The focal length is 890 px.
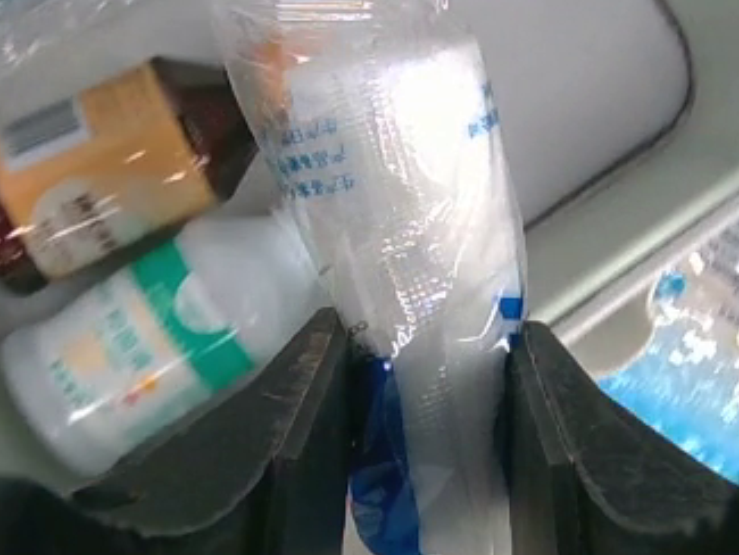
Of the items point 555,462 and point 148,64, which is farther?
point 148,64

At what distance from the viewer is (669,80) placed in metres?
0.293

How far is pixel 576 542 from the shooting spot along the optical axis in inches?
2.45

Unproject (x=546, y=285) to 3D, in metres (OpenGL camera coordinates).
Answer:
(0.046, -0.002, -0.229)

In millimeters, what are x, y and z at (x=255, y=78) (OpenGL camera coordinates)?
(-15, 27, -121)

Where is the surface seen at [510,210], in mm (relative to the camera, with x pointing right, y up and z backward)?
(21, 10, -130)

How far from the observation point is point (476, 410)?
128 mm

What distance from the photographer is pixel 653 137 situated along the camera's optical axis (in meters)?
0.296

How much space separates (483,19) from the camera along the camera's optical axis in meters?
0.283

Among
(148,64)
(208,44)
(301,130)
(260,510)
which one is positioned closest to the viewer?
(260,510)

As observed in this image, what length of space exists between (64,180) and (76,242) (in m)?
0.017

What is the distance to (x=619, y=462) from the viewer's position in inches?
3.32

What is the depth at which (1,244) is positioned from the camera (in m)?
0.230

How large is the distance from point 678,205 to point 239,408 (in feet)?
0.527

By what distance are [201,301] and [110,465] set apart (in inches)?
2.08

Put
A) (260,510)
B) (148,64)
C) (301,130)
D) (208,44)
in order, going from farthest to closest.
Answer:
(208,44)
(148,64)
(301,130)
(260,510)

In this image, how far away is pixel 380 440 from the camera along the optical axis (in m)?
0.129

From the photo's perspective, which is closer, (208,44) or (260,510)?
(260,510)

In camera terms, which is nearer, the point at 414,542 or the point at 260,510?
the point at 260,510

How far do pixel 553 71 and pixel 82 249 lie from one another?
15.6cm

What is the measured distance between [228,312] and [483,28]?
12.4 centimetres

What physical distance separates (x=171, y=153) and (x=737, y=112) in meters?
0.166

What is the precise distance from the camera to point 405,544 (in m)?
0.134
